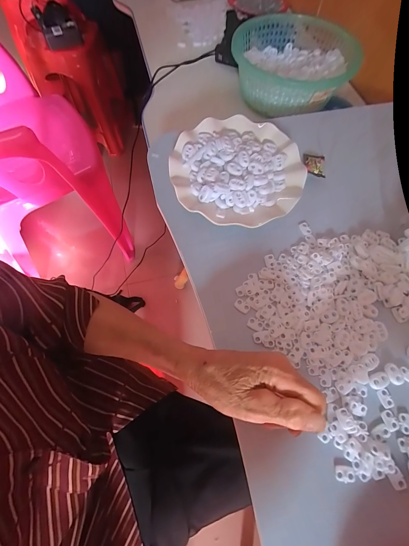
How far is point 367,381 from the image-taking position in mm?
265

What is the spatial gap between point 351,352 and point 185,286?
0.816 m

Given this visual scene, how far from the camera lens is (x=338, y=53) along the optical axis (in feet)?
1.595

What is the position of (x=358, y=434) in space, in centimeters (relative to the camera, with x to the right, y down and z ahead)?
(15.0, 15.8, 24.6)

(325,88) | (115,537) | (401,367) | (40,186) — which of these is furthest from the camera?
(40,186)

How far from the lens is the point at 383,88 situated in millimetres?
491

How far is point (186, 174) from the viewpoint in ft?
1.124

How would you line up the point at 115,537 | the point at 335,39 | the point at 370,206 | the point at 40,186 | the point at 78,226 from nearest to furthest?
the point at 115,537, the point at 370,206, the point at 335,39, the point at 40,186, the point at 78,226

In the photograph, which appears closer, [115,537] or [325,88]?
[115,537]

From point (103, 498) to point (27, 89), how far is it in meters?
1.251

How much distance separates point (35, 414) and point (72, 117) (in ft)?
3.714

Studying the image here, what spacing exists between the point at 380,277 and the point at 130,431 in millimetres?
382

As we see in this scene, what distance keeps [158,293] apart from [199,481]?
794 millimetres

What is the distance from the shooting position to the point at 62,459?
24.9cm

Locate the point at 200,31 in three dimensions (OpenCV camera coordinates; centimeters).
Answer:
(-1.0, -56.9, 59.5)

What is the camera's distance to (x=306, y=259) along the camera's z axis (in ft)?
1.026

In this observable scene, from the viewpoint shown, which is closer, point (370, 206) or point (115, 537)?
point (115, 537)

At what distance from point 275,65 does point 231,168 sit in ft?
1.160

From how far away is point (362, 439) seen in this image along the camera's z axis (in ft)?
0.803

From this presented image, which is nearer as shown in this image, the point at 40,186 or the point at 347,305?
the point at 347,305

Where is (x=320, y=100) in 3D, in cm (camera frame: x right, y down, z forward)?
(21.0, -31.3, 45.9)

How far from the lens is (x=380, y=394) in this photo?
0.265m

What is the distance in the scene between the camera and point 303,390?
0.203 metres
